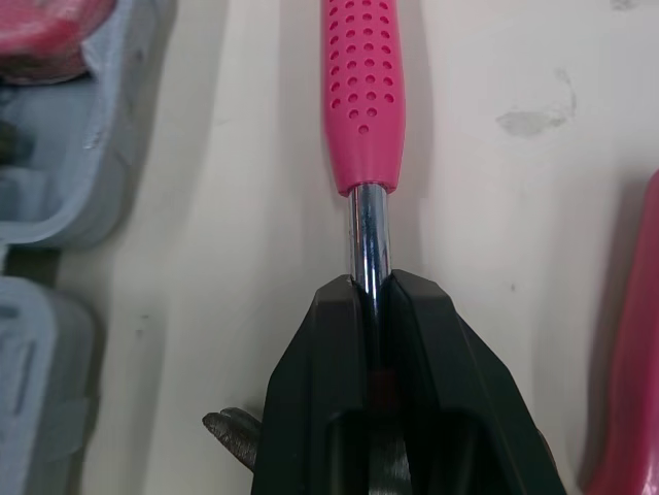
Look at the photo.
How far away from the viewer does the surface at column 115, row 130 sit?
~0.105 meters
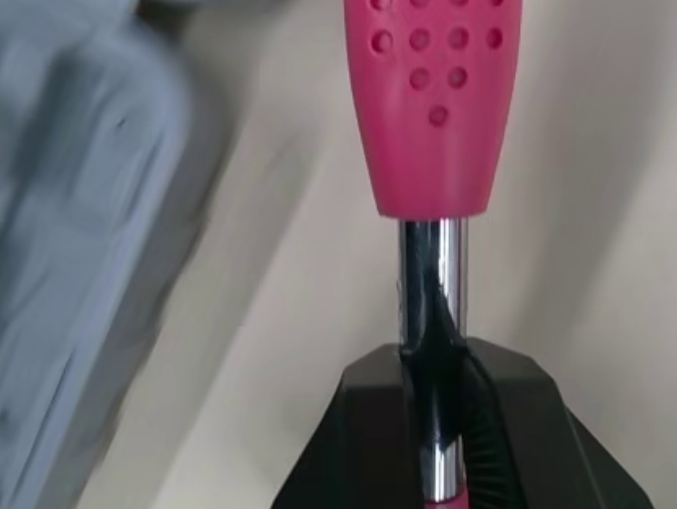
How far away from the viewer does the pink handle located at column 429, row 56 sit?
~0.081 meters
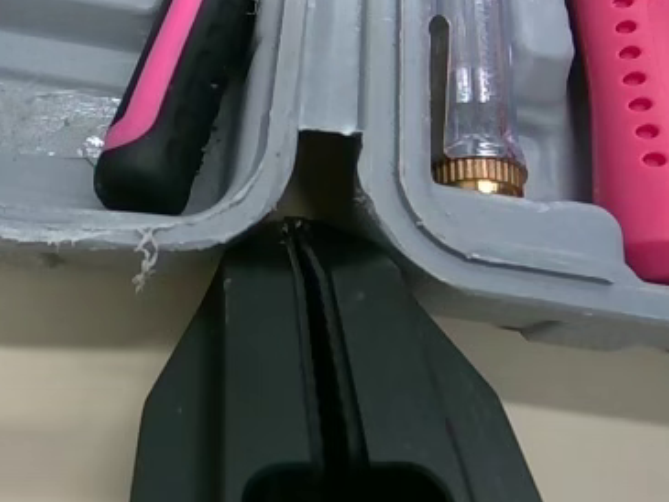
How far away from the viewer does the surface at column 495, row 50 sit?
~0.099 meters
